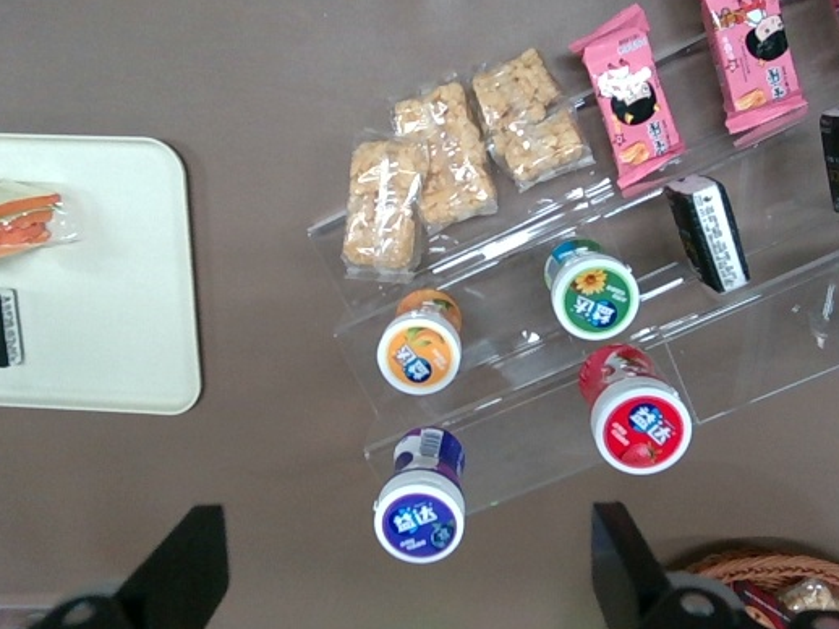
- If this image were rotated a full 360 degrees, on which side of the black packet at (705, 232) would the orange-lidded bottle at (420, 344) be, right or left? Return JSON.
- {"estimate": "left"}
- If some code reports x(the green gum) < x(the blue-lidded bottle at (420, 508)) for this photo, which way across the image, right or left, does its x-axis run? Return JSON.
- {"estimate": "left"}
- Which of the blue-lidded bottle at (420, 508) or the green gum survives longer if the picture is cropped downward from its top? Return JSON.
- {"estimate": "the blue-lidded bottle"}
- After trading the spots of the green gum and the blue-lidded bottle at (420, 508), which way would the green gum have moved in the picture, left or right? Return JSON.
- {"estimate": "left"}
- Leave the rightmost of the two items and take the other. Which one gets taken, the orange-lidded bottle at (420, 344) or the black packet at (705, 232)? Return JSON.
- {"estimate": "the orange-lidded bottle"}
